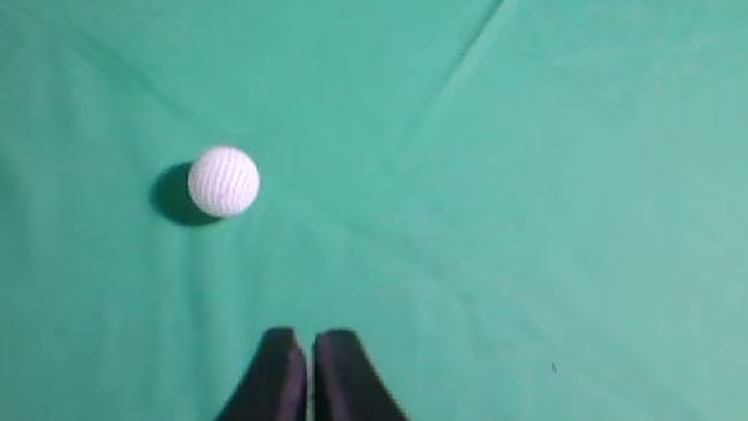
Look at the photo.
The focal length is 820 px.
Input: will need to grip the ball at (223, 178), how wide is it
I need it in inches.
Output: 1.6 in
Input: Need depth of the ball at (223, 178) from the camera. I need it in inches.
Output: 18.0 in
